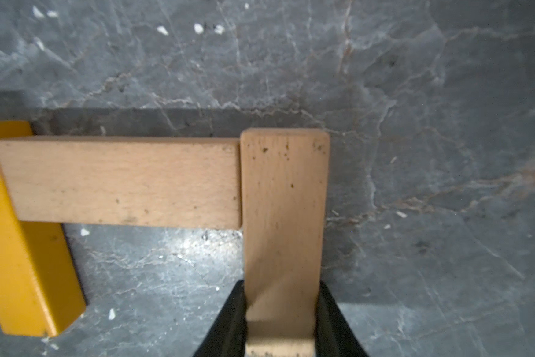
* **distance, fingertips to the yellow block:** 0.107 metres
